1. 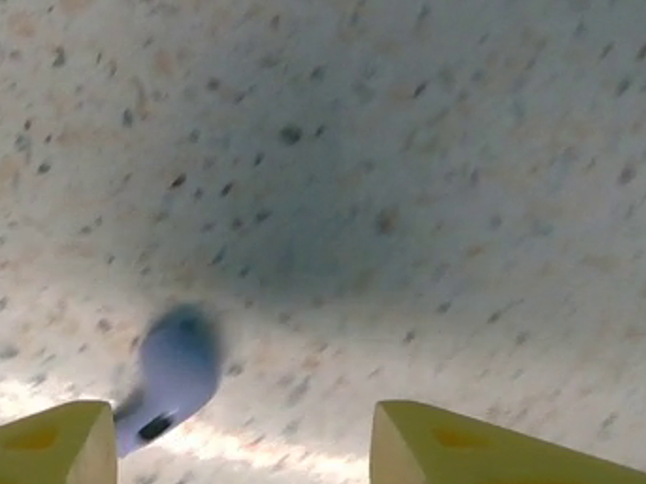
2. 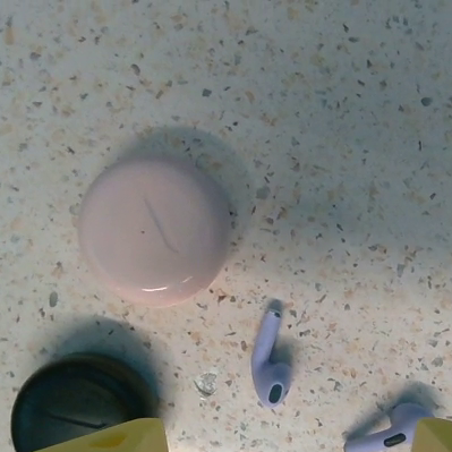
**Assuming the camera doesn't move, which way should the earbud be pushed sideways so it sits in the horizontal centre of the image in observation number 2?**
left

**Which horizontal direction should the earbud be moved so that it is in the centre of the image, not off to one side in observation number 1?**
right

